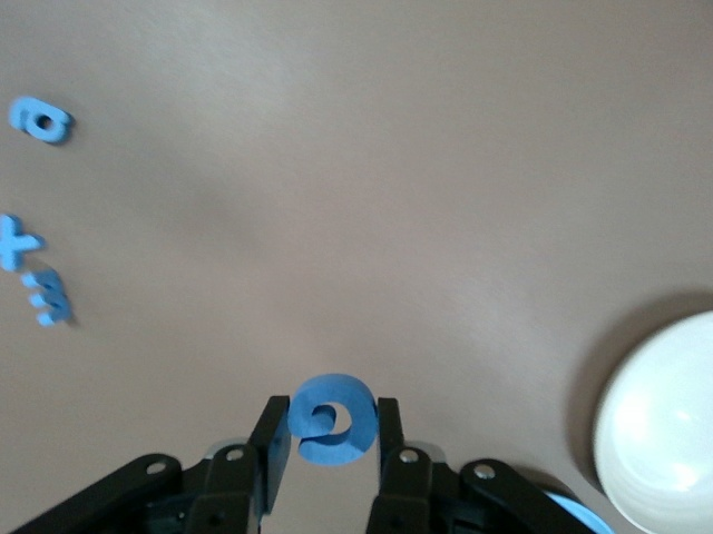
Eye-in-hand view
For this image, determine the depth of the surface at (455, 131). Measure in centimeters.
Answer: 31.0cm
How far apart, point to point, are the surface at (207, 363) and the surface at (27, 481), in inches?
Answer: 6.6in
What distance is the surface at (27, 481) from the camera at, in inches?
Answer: 13.0in
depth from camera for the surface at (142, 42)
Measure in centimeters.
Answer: 28.6cm
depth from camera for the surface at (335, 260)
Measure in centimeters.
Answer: 31.9cm
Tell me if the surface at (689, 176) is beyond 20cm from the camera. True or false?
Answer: true
